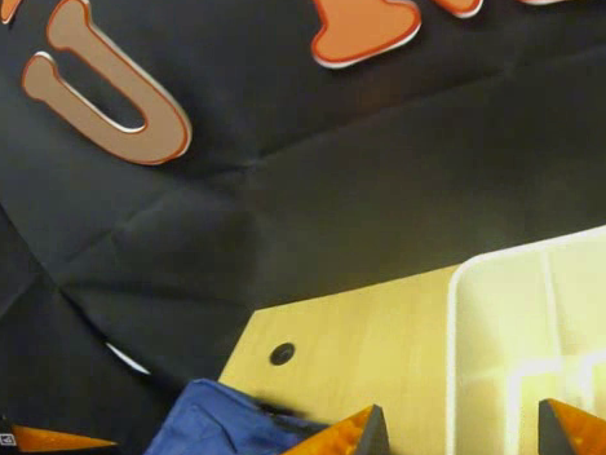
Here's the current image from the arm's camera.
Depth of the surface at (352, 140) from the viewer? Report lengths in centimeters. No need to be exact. 49
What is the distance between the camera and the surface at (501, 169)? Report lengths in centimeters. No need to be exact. 46
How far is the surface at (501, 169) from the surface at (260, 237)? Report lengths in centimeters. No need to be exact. 39
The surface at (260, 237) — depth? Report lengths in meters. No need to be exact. 0.67
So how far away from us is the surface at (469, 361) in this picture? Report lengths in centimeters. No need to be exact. 30
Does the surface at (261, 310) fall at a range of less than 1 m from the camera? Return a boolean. true
